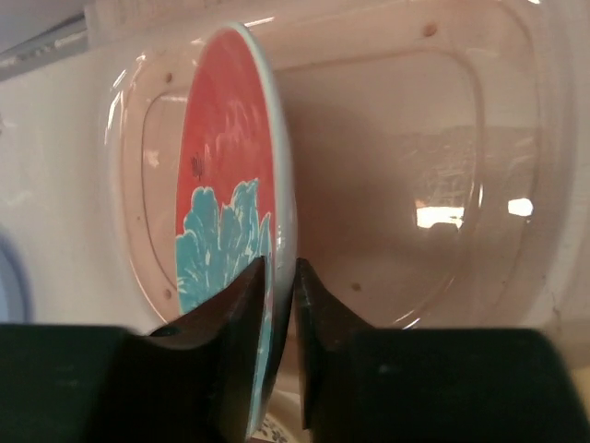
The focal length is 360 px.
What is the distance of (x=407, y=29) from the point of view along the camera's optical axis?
0.218m

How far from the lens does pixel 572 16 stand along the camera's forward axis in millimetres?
181

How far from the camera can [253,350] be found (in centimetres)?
10.5

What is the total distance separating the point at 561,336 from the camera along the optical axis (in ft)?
0.617

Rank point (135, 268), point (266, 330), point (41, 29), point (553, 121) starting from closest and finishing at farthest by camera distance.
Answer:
1. point (266, 330)
2. point (553, 121)
3. point (135, 268)
4. point (41, 29)

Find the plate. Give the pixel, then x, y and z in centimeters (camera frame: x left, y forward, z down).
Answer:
[230, 166], at (3.8, 20.8, -3.5)

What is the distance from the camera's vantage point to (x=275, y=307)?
123mm

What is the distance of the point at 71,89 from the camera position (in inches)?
14.39

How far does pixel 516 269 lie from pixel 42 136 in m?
0.460

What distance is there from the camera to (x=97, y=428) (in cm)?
3.1

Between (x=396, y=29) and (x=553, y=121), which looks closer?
(x=553, y=121)

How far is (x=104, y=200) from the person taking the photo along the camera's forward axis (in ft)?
1.143

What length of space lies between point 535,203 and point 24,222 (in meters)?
0.496

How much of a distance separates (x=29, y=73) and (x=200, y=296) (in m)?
0.356

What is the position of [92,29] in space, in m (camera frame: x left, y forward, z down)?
(0.206, 0.363, -0.200)

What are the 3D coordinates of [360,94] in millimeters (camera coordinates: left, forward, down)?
(-42, 231, -85)

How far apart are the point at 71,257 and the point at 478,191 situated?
1.261 ft

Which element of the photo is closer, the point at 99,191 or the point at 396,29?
the point at 396,29
